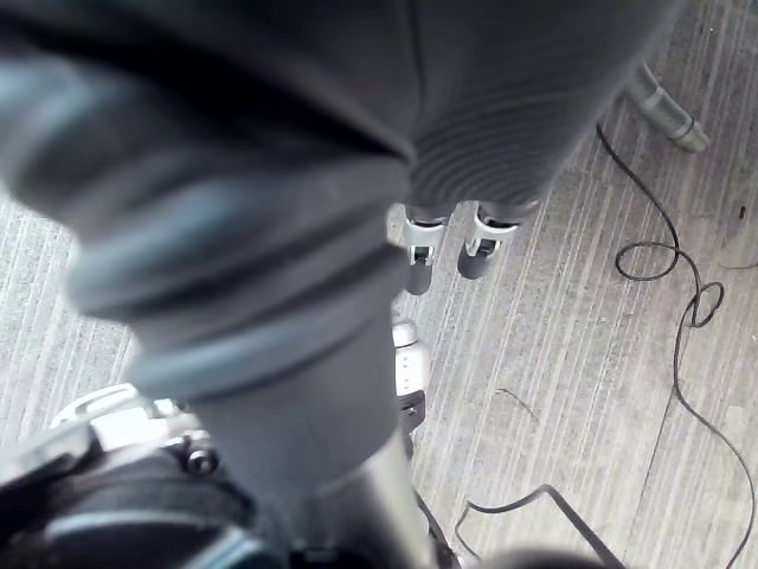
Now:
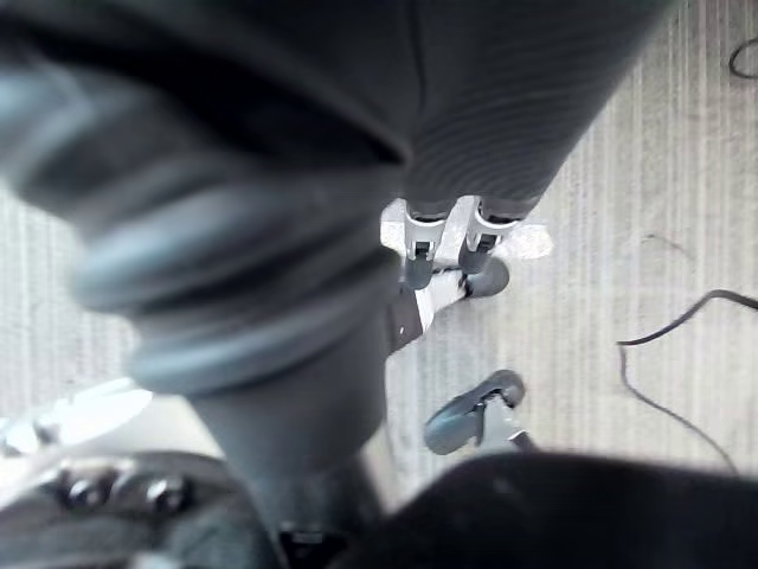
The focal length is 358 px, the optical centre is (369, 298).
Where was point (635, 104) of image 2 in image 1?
[522, 270]
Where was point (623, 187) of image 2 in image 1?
[492, 341]
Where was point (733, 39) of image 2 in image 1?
[627, 235]
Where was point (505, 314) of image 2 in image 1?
hidden
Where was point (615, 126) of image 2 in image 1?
[499, 284]
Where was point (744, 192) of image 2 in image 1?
[596, 373]
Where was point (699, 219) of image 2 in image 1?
[550, 386]
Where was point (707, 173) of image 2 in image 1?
[568, 347]
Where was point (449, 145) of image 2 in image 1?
on the gripper
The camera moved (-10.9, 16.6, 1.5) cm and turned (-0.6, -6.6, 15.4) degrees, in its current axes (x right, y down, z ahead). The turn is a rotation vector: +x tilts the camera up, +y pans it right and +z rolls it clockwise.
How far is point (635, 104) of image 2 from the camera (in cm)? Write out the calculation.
Same point in image 1: (522, 270)
Lens distortion: small
With the camera's turn undone = (522, 270) rotated by (0.6, 6.6, -15.4) degrees = (559, 217)
Parallax in y = 217 - 104 = 113 px
Pixels from centre = 217 - 298 = -81 px
Depth = (focal length * move down - pixels from centre * move ahead) / parallax = (358 * 16.6 - (-81) * 1.5) / 113 = (5942.8 - (-121.5)) / 113 = 6064.3 / 113 = 53.7 cm
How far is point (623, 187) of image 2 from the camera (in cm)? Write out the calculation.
Same point in image 1: (492, 341)
Lens distortion: small
With the camera's turn undone = (492, 341) rotated by (0.6, 6.6, -15.4) degrees = (547, 298)
Parallax in y = 298 - 187 = 111 px
Pixels from centre = 298 - 298 = 0 px
Depth = (focal length * move down - pixels from centre * move ahead) / parallax = (358 * 16.6 - 0 * 1.5) / 111 = (5942.8 - 0) / 111 = 5942.8 / 111 = 53.5 cm
